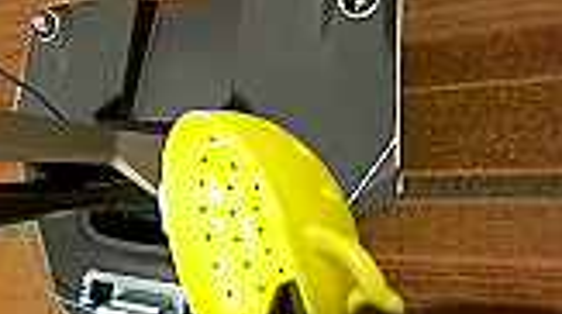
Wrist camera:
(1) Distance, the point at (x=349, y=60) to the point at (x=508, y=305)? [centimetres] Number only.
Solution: 58.8
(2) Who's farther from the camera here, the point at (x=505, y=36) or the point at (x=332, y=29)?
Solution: point at (x=505, y=36)
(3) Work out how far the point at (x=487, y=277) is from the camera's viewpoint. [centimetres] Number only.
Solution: 62.8
